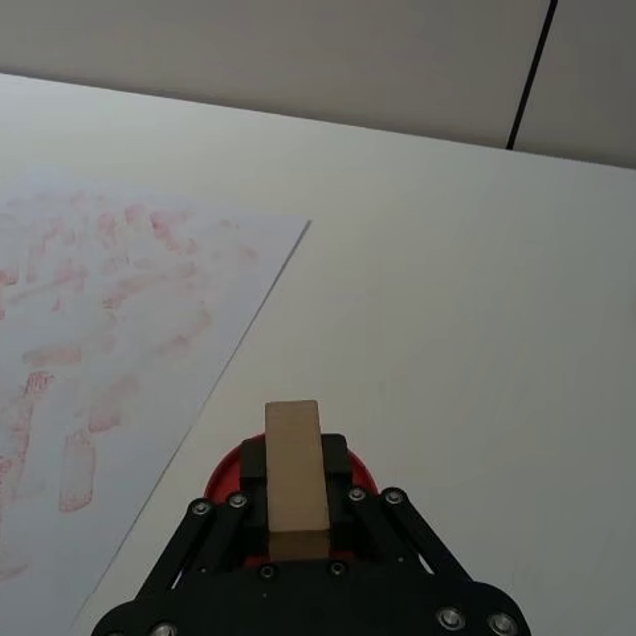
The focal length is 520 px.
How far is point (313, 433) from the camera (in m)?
0.165
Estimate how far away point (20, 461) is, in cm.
21.2
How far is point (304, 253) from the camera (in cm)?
30.9
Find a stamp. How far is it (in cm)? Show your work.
Pixel: (296, 505)
Opposite edges: (267, 481), (325, 479)
Size in the image = √((325 − 267)² + (481 − 479)²) = 58 px
Physical size ≈ 1.7 cm
Distance from the camera = focal length × physical size ÷ size in the image = 520 × 1.7 ÷ 58 = 15.2 cm
